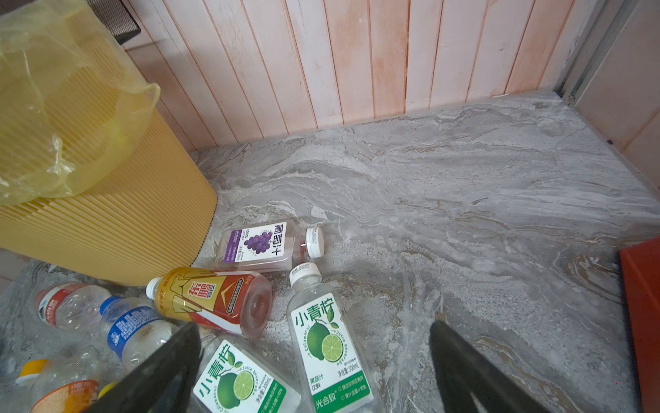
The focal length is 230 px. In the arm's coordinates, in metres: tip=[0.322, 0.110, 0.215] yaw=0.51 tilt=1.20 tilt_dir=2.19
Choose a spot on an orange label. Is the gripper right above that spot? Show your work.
Orange label: pixel (200, 296)
Where the gripper would land: (360, 378)
Gap right in the picture ~ -0.177 m
Gap up in the picture ~ 0.081 m
Picture right, in the arm's axes = (cos(yaw), sin(yaw)) = (cos(0.51), sin(0.51)) = (0.873, 0.488)
Picture up, in the arm's axes = (-sin(yaw), cos(yaw)) = (-0.488, 0.873)
Move = gap right * picture right + gap up * picture up = -0.177 * (0.873, 0.488) + 0.081 * (-0.488, 0.873) = (-0.194, -0.016) m
New position = tip + move = (0.322, 0.110) + (-0.194, -0.016) = (0.128, 0.094) m
Length of the move = sqrt((-0.194)**2 + (-0.016)**2) = 0.195 m
Lined up (within 0.02 m)? 0.195 >= 0.02, so no
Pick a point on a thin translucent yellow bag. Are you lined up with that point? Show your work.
Thin translucent yellow bag: pixel (79, 99)
Where the gripper would land: (360, 378)
Gap right in the picture ~ -0.221 m
Gap up in the picture ~ 0.201 m
Picture right, in the arm's axes = (cos(yaw), sin(yaw)) = (cos(0.51), sin(0.51)) = (0.873, 0.488)
Picture up, in the arm's axes = (-sin(yaw), cos(yaw)) = (-0.488, 0.873)
Move = gap right * picture right + gap up * picture up = -0.221 * (0.873, 0.488) + 0.201 * (-0.488, 0.873) = (-0.291, 0.068) m
New position = tip + move = (0.322, 0.110) + (-0.291, 0.068) = (0.031, 0.178) m
Length of the move = sqrt((-0.291)**2 + 0.068**2) = 0.299 m
Lined up (within 0.02 m)? 0.299 >= 0.02, so no
